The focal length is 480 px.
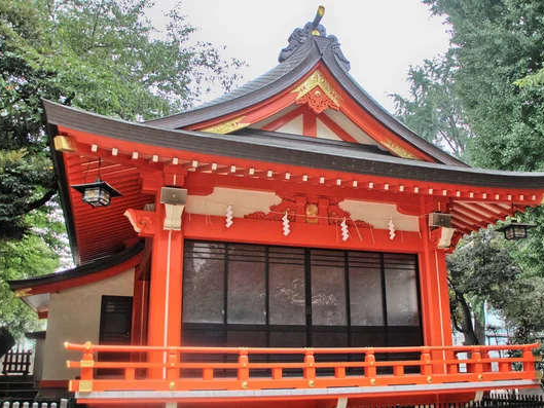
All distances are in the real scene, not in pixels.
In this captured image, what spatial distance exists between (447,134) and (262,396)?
35.7 m

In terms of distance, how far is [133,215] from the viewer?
25.2 ft

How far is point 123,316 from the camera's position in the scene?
494 inches

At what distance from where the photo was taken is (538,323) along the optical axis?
68.1 feet

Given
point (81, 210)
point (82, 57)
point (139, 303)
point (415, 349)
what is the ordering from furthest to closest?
1. point (82, 57)
2. point (139, 303)
3. point (81, 210)
4. point (415, 349)

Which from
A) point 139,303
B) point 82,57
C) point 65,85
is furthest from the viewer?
point 82,57

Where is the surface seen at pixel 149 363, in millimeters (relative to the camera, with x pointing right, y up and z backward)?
(-1674, -2181, -6653)

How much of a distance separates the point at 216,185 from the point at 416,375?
462 cm

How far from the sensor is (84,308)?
12551mm

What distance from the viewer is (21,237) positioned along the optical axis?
14134 millimetres

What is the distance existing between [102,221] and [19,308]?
21.1 metres

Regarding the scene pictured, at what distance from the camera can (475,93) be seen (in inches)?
645

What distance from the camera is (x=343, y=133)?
402 inches

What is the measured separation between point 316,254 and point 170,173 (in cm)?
313

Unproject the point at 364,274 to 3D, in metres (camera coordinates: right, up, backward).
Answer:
(1.78, -1.37, -9.28)

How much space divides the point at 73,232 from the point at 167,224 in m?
4.51

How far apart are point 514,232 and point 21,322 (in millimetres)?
39345

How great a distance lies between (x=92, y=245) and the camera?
13.4m

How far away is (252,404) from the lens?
7.59 metres

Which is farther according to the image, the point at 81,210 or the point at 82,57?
the point at 82,57

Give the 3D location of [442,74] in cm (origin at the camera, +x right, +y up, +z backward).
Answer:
(1337, 1015, -3764)

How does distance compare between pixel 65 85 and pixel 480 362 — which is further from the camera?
pixel 65 85

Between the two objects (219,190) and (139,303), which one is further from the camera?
(139,303)
